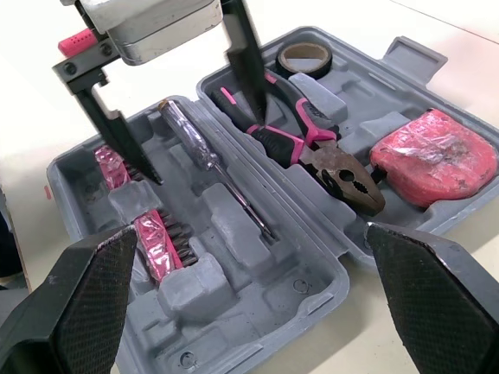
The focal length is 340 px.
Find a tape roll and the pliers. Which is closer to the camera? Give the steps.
Tape roll: pixel (305, 51), depth ≈ 27.5 cm
Pliers: pixel (338, 172), depth ≈ 20.0 cm
Depths: 20.0 < 27.5
Answer: pliers
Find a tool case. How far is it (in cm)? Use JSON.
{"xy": [200, 328], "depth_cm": 17.5}
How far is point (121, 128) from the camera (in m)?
0.192
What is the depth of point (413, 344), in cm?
7.8
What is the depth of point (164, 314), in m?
0.180
